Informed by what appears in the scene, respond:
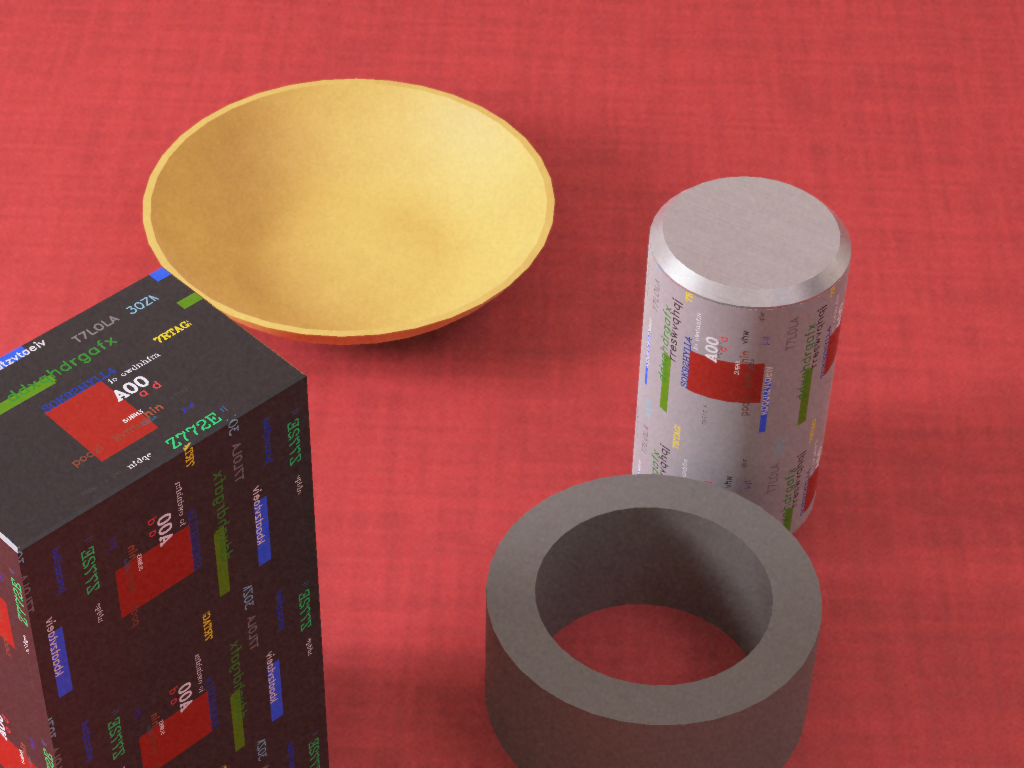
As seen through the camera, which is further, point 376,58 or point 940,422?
point 376,58

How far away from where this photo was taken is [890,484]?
85.7 centimetres

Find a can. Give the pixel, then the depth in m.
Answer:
(741, 340), 0.757 m

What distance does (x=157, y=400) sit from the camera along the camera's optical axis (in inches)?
24.85

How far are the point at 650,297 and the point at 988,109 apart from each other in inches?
12.19

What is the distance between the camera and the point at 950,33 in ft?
3.503

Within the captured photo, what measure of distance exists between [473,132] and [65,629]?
39.6 centimetres

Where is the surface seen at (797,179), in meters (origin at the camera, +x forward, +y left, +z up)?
(0.987, -0.120, 0.086)

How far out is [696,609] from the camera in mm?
807

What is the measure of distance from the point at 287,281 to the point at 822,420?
0.235m

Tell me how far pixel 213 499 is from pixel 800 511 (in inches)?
10.34

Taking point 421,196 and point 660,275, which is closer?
point 660,275

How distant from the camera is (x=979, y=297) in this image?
3.064 ft

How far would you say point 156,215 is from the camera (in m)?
0.916

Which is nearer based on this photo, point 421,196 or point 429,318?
point 429,318

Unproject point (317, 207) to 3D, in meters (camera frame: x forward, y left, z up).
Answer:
(0.962, 0.079, 0.072)

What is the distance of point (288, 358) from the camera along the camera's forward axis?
90.1 centimetres

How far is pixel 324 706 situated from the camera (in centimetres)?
73.6
